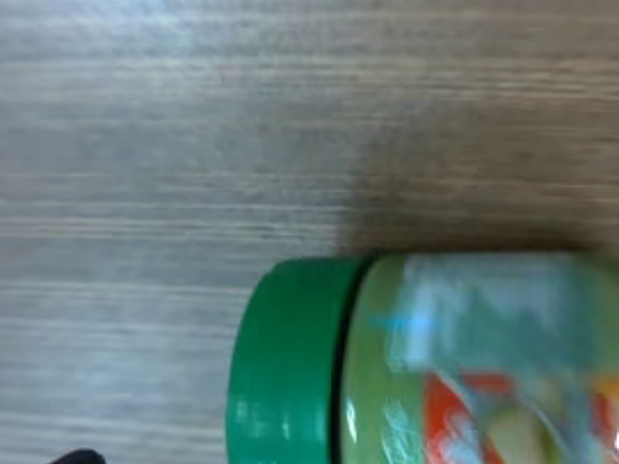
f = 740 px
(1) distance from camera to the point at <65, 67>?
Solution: ~21.4 centimeters
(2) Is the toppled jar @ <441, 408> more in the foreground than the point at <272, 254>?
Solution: Yes
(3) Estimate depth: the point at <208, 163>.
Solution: ~20.9 centimeters
